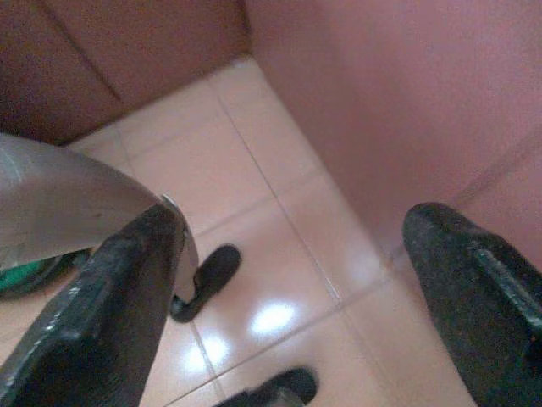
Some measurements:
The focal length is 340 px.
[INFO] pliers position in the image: not in the image
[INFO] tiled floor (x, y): column 280, row 212
